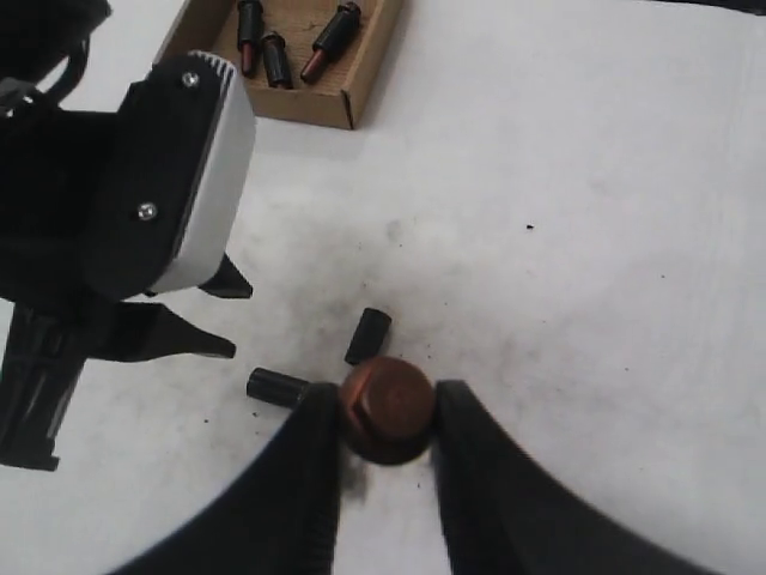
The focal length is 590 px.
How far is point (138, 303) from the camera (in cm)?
23.8
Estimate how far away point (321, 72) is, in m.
0.448
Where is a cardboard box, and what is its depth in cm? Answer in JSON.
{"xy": [305, 101], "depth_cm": 40.7}
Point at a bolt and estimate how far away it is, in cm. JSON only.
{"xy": [385, 411], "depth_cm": 10.5}
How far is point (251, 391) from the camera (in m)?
0.340
